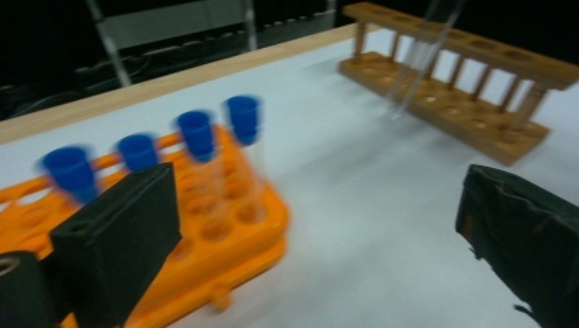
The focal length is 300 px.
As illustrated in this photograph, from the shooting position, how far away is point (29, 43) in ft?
4.26

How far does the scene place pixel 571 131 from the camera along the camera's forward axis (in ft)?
1.01

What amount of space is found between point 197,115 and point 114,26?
5.385 ft

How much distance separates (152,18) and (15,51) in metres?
0.62

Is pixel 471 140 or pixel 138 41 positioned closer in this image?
pixel 471 140

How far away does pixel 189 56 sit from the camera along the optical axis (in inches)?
77.03

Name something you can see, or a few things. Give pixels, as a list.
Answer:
- pale brown wooden rack (470, 89)

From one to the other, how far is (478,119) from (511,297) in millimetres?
183

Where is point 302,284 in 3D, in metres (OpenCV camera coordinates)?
(0.008, 0.079, 0.194)

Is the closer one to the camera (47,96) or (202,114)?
(202,114)

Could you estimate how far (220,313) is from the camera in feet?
0.59

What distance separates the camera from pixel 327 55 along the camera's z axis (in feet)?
1.51

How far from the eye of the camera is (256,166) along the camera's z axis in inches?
6.10

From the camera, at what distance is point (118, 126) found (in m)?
0.33

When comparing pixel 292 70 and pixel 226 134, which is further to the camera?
pixel 292 70

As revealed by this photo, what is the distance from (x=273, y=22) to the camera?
2317 millimetres

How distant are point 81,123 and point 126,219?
1.113 ft

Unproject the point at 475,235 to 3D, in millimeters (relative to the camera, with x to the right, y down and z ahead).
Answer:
(51, 19, 81)
